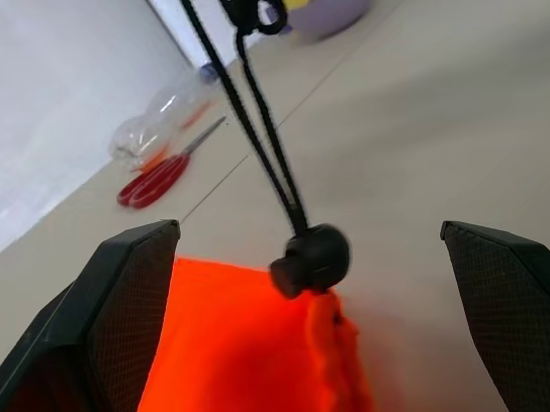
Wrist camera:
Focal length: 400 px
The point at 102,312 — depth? Close to 0.061 m.
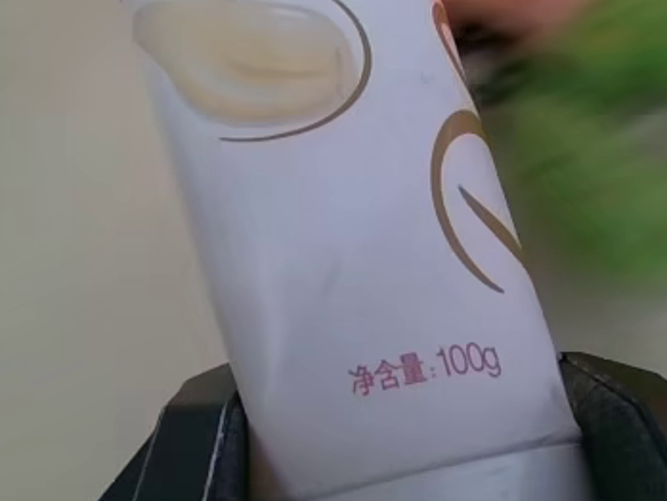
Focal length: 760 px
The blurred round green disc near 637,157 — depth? Close to 0.164 m.
